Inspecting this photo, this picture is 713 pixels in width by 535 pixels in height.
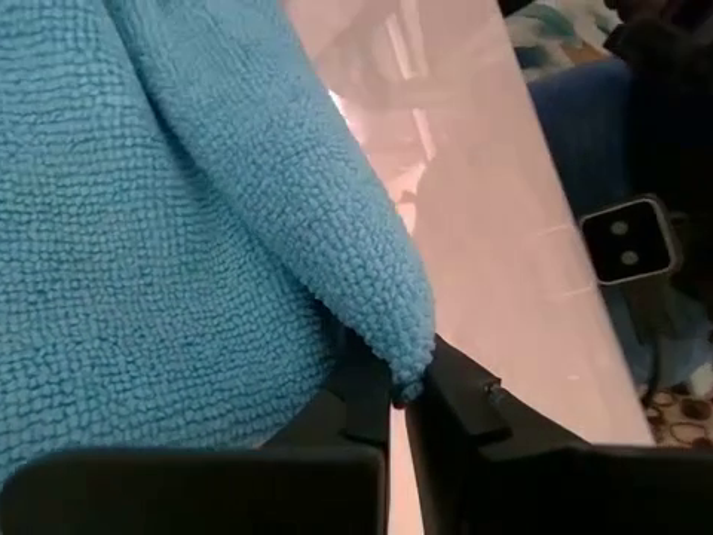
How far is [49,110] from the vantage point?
92mm

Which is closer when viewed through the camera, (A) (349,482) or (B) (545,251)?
(A) (349,482)

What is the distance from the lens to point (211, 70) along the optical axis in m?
0.106

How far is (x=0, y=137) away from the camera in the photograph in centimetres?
8.6

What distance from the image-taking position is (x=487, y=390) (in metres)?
0.073

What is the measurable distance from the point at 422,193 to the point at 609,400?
17.2 centimetres

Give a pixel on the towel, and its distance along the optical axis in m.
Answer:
[395,345], 0.091 m

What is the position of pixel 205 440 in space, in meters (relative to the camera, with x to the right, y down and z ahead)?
(-0.029, 0.034, 0.092)

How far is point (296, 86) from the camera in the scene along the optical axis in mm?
105

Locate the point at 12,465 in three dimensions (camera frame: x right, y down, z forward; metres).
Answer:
(-0.053, 0.031, 0.073)

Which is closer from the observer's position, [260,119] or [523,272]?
[260,119]

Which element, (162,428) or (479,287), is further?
(479,287)

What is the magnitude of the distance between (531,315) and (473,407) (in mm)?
168

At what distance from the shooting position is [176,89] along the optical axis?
10.5 cm

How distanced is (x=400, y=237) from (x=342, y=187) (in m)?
0.015

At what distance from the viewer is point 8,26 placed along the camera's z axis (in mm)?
90

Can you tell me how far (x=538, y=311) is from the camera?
0.229 meters
